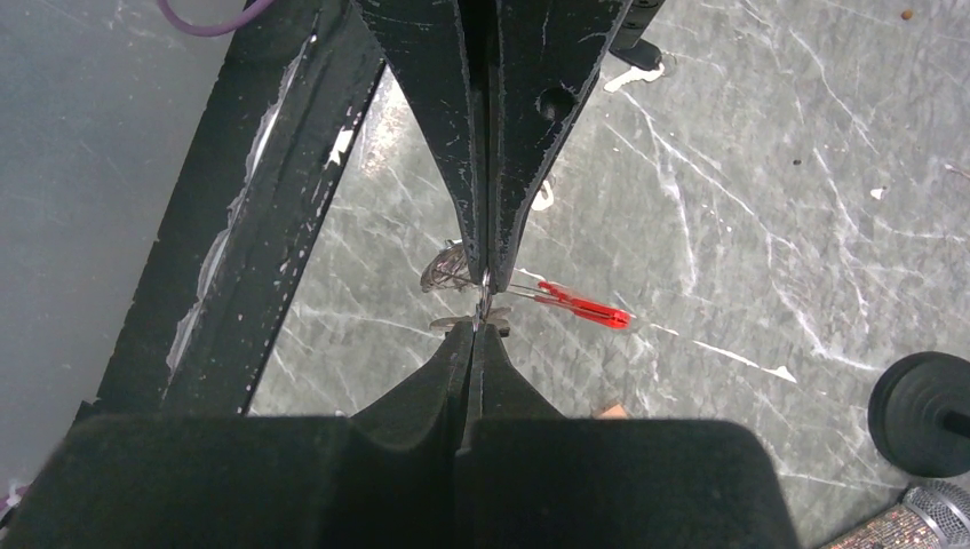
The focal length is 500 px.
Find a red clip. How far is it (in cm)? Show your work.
Location: (587, 309)
Opposite edges: (549, 293), (629, 323)
Apparent size = √((629 − 549)² + (323 − 293)²) = 85 px
Real size ≈ 7.4 cm
Depth = focal length × real size ÷ apparent size = 500 × 7.4 ÷ 85 = 43.5 cm
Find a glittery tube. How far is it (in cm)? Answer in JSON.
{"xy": [904, 526], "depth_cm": 41.0}
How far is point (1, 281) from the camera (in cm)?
40.1
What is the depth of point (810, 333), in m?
0.433
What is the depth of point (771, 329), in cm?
43.2
